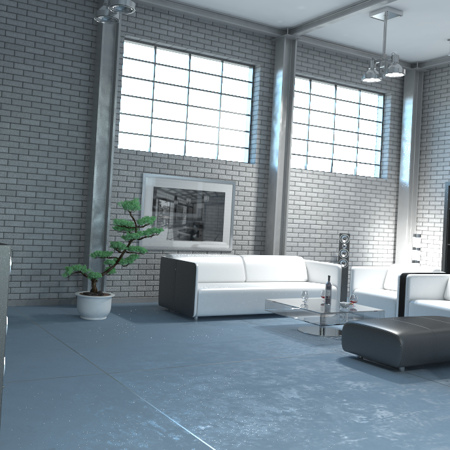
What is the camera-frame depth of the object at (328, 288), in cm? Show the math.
Edge pixels: (328, 275), (327, 304)
True size across the view: about 31.8 cm
Size in the image = sqrt((328 - 327)^2 + (304 - 275)^2) = 29 px
Focal length: about 580 px
Distance = focal length * true size / size in the image = 580 * 31.8 / 29 = 636.0 cm
